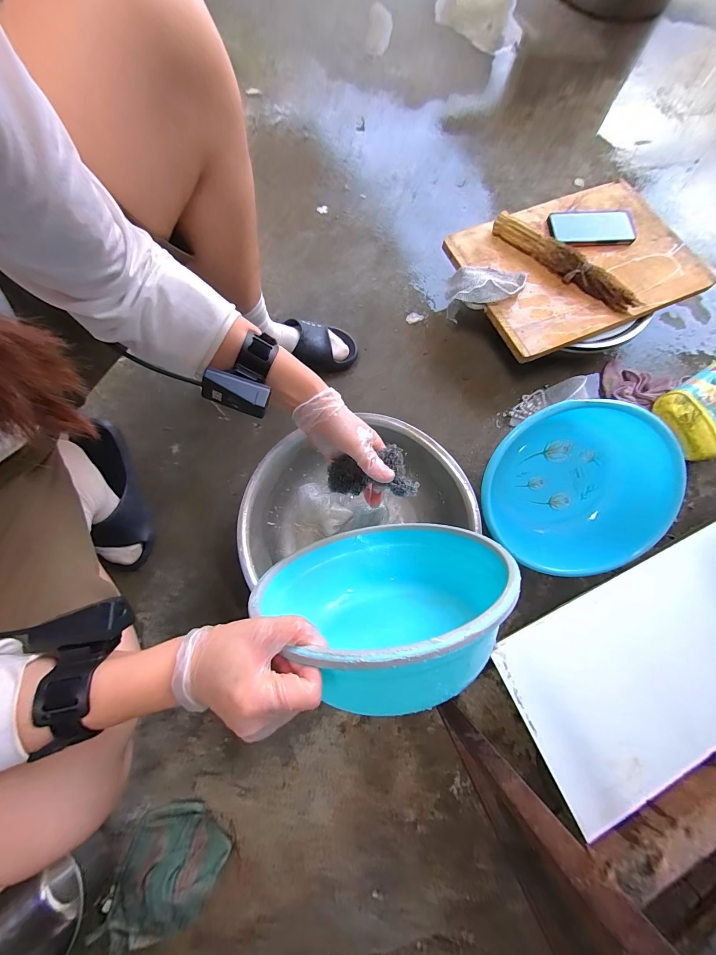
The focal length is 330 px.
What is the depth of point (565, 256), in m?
0.634
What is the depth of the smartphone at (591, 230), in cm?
69.7
